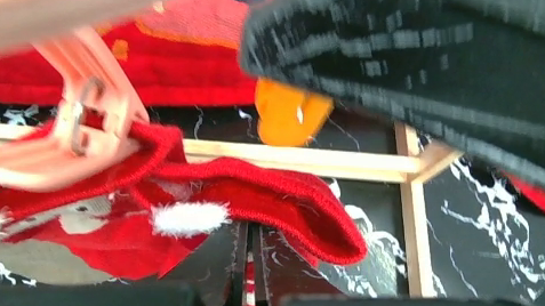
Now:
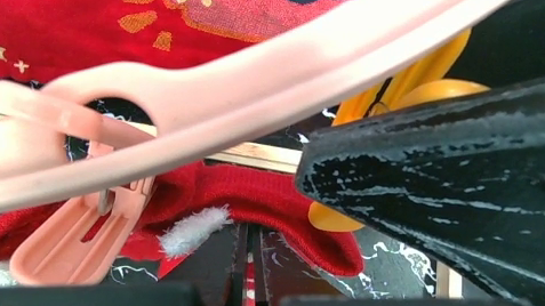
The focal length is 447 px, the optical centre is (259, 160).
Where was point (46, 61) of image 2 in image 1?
[3, 78]
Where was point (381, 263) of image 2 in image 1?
hidden
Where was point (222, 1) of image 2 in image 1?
[173, 6]
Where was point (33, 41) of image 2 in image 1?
out of view
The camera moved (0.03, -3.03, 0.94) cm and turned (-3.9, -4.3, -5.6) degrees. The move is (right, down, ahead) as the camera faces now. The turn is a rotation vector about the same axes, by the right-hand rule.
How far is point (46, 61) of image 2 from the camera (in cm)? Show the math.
Match in image 1: (3, 78)
Lens distortion: small
Without the rotation = (3, 78) rotated by (3.9, 4.3, 5.6) degrees = (52, 27)
Parallax in y = 27 - 61 = -34 px
Pixels from centre = 27 - 160 = -133 px
Depth = (focal length * move down - pixels from centre * move ahead) / parallax = (447 * (-3.03) - (-133) * 0.94) / (-34) = (-1354.41 - (-125.02)) / (-34) = -1229.39 / (-34) = 36.2 cm
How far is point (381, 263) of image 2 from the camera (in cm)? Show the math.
Match in image 1: hidden, so can't triangulate
Depth ~ 41.0 cm
